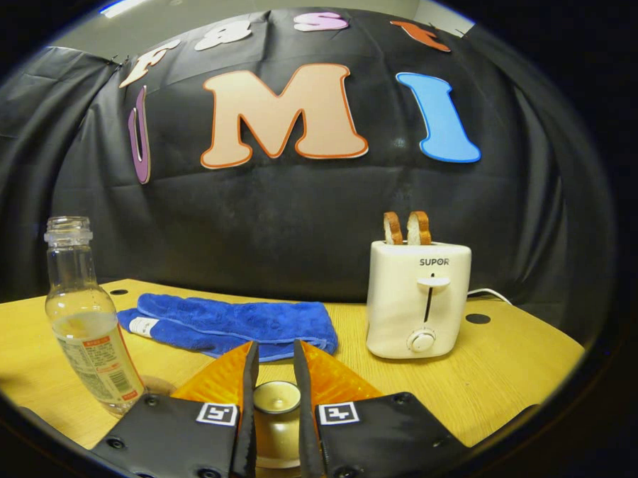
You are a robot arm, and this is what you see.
Not the pixel distance, the real one: how far is pixel column 342, row 400 from pixel column 155, row 370?
A: 27.0 cm
B: 46.2 cm
C: 79.1 cm
D: 15.7 cm
-> A
Tell me how far into the scene pixel column 239, row 409 sits, measured from the camera.
A: 10.7 cm
B: 5.6 cm
-> B
Distance from camera: which is greater, pixel column 155, row 370 or pixel column 234, row 375?
A: pixel column 234, row 375
B: pixel column 155, row 370
-> B
Let me know how far beyond pixel column 344, row 396 pixel column 434, row 195 sits along the viewing direction.
A: 37.7 cm
B: 64.3 cm
C: 13.0 cm
D: 22.2 cm
-> A
Which is the closer of the two, pixel column 294, row 265 or pixel column 342, row 400?
A: pixel column 294, row 265
B: pixel column 342, row 400
-> B
